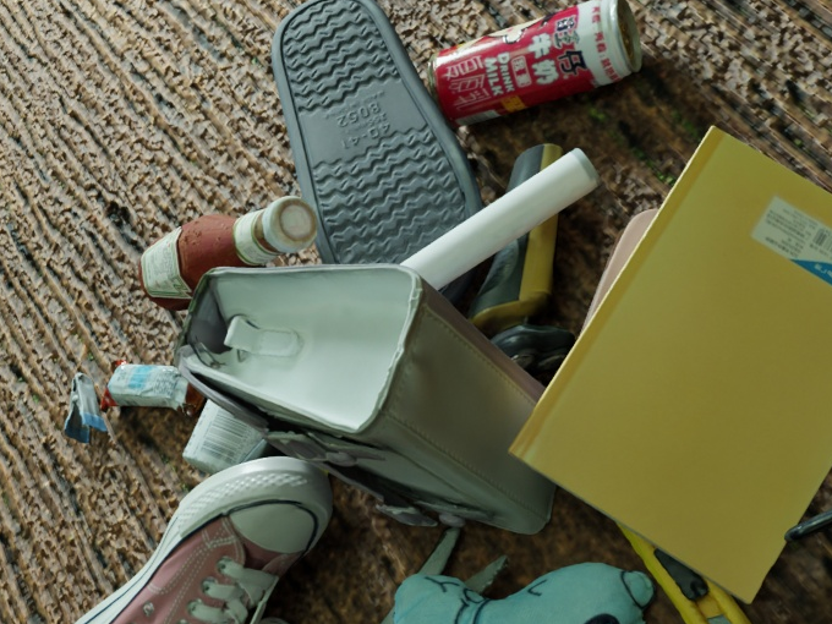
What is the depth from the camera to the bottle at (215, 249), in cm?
77.4
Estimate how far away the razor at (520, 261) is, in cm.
69.7
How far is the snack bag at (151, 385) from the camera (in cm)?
84.1
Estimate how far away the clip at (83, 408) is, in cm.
87.6
